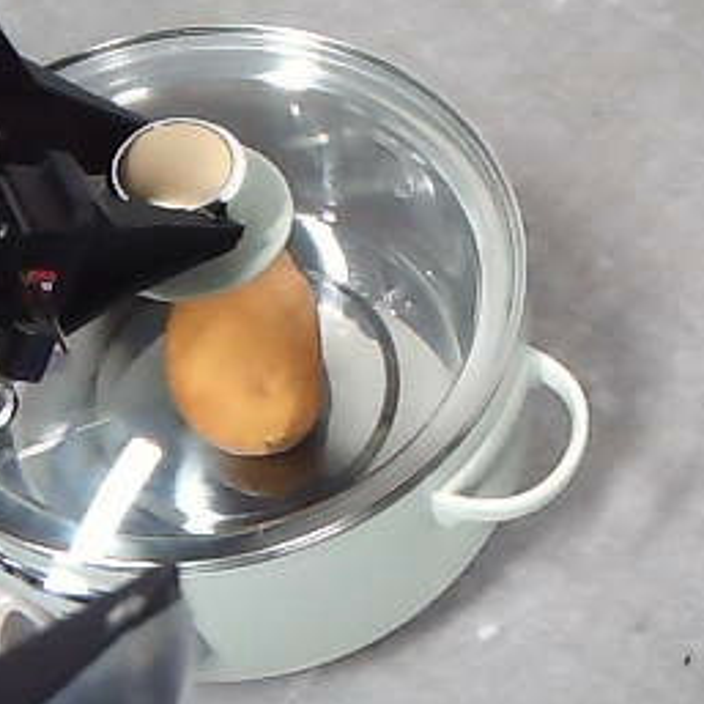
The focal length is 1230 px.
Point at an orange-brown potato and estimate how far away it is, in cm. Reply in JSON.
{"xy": [239, 346], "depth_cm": 47.5}
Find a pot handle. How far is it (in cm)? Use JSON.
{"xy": [453, 508], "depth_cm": 43.2}
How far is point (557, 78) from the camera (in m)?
0.691
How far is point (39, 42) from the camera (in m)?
0.690
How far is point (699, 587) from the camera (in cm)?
54.3
